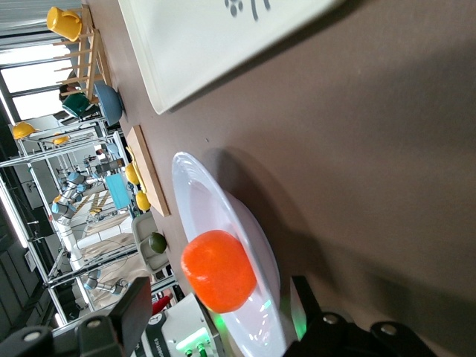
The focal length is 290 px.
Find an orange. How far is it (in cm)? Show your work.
Position in the image: (217, 268)
Edges: (200, 234), (237, 308)
Span in pixels = sqrt((237 - 200)**2 + (308 - 234)**2) = 83 px
Actual span ~ 6.2 cm
Depth = focal length * actual span / span in pixels = 290 * 6.2 / 83 = 21.7 cm
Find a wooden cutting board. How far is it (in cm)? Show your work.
Position in the image: (136, 141)
Edges: (131, 129), (161, 213)
Span in pixels = sqrt((161 - 131)**2 + (213 - 129)**2) = 89 px
Actual span ~ 23.6 cm
Depth = focal length * actual span / span in pixels = 290 * 23.6 / 89 = 76.9 cm
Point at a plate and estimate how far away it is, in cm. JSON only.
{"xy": [207, 208], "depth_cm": 31.5}
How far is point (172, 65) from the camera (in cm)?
29.8
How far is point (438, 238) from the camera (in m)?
0.10
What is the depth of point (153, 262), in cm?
175.5
